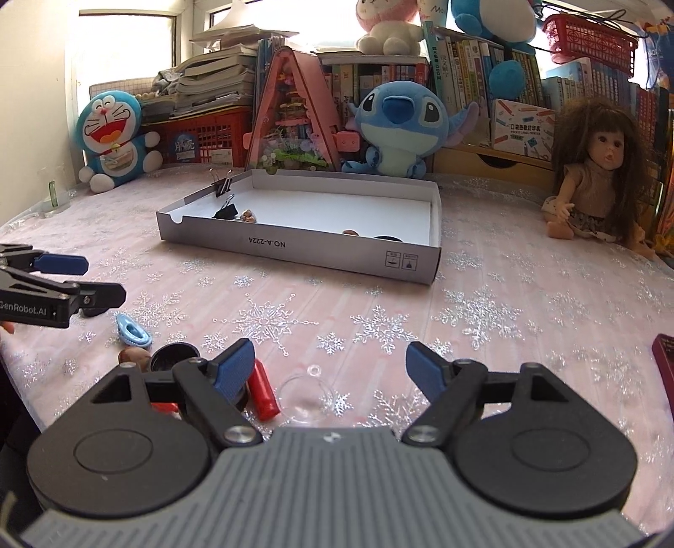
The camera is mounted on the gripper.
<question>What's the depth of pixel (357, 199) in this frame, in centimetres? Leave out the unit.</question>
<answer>44.1</answer>
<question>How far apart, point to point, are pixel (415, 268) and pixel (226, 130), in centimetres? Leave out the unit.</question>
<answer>55.5</answer>
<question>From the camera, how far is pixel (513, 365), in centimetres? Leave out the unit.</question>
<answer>17.4</answer>
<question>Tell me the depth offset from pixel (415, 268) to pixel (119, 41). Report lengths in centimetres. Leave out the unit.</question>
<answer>29.4</answer>
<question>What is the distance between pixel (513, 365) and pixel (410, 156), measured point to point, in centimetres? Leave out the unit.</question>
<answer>35.9</answer>
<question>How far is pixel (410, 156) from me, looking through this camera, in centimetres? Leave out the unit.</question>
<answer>44.6</answer>
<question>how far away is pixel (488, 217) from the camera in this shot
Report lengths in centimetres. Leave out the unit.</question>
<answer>40.3</answer>
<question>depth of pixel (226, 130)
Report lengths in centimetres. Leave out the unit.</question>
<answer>60.8</answer>
